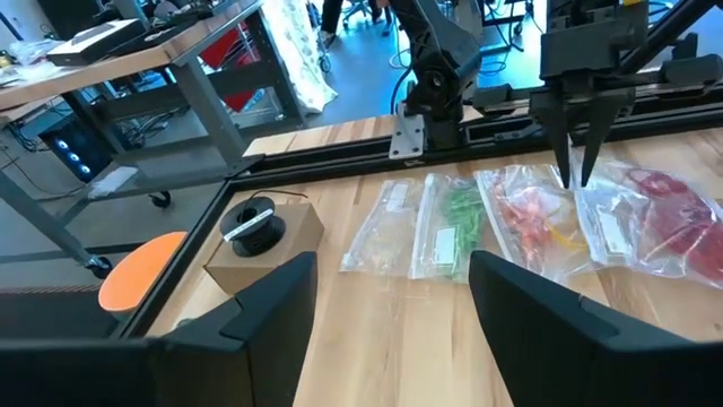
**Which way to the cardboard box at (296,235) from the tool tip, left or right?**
For the cardboard box at (296,235), it's left.

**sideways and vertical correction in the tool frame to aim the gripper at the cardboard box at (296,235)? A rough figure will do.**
You'd move 9 centimeters left and 12 centimeters down.

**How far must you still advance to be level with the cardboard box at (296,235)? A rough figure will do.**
About 29 centimeters.

